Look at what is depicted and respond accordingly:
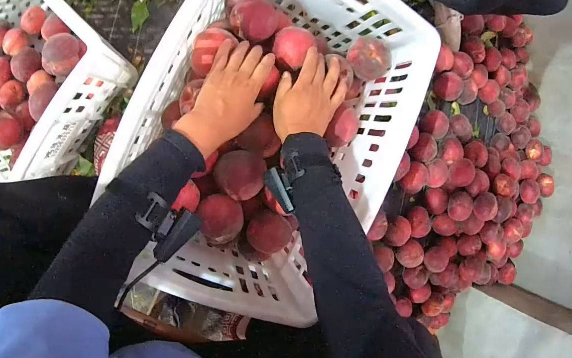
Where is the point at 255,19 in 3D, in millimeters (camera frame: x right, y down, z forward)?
(-46, -239, 418)

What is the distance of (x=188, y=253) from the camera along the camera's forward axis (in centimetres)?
46.9

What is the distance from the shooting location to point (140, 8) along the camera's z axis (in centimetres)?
53.0

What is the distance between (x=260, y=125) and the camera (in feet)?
1.519

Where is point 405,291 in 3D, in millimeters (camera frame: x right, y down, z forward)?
(349, 340, 820)

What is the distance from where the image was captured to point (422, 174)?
29.39 inches

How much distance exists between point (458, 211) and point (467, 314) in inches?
16.19

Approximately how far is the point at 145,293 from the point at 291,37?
63.3cm

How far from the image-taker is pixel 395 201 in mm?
786

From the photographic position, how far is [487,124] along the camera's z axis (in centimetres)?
88.9

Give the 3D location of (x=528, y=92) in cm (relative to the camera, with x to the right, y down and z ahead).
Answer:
(91.6, -29.0, 85.6)

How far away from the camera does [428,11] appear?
74.4 cm

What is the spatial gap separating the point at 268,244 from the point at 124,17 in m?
0.549

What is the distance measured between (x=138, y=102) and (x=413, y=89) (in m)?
0.388

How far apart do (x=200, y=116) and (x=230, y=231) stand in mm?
197

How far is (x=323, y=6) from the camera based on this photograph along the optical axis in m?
0.467

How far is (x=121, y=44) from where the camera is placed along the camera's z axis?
53.2 cm

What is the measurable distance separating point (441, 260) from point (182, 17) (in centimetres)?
84.6
